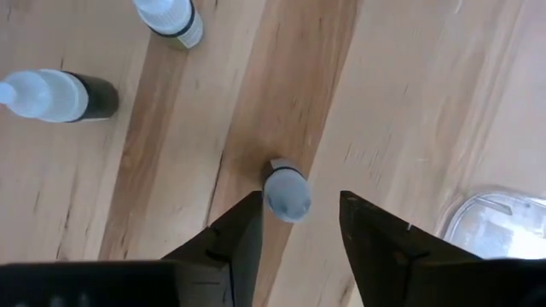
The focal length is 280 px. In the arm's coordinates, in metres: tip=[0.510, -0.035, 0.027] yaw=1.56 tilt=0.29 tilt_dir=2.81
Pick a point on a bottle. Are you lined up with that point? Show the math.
Bottle: at (55, 96)
Spot straight below the gripper: (304, 200)
Error right in the picture ≈ -0.083 m
Error up in the picture ≈ 0.037 m
Picture right, in the arm's axes = (cos(yaw), sin(yaw)) = (cos(1.56), sin(1.56)) = (0.011, 1.000)
Picture up, in the arm's axes = (-sin(yaw), cos(yaw)) = (-1.000, 0.011)
Move = error right × picture right + error up × picture up = -0.083 × (0.011, 1.000) + 0.037 × (-1.000, 0.011) = (-0.038, -0.083) m
Target = tip + move = (0.510, -0.035) + (-0.038, -0.083) = (0.472, -0.118) m
Distance to move = √((-0.038)² + (-0.083)²) = 0.091 m
Lined up (within 0.02 m)? 0.091 ≥ 0.02, so no
